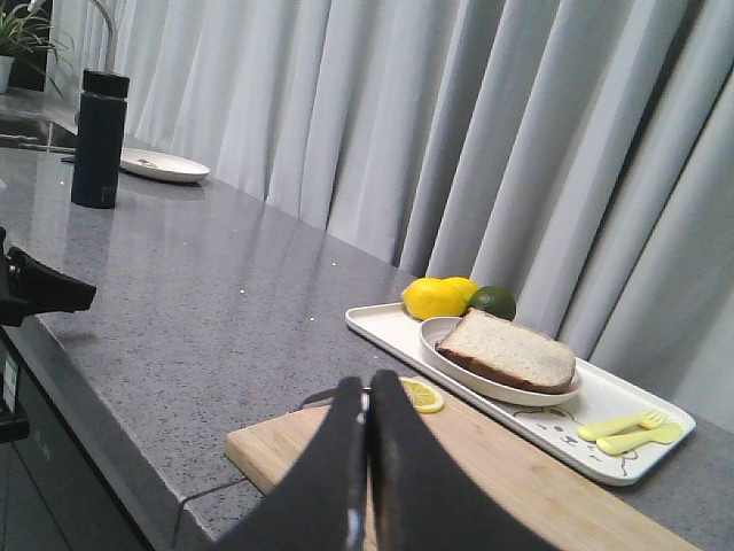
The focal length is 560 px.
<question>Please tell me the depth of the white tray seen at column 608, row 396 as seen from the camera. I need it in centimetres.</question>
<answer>69.6 cm from the camera.</answer>
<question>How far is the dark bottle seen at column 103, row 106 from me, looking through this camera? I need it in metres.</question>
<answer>Its depth is about 0.901 m.</answer>
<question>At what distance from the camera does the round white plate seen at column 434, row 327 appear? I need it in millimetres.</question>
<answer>720 mm.</answer>
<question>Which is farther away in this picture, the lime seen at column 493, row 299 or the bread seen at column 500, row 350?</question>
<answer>The lime, I'd say.</answer>
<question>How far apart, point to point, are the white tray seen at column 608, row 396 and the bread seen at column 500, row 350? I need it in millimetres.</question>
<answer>Roughly 176 mm.</answer>
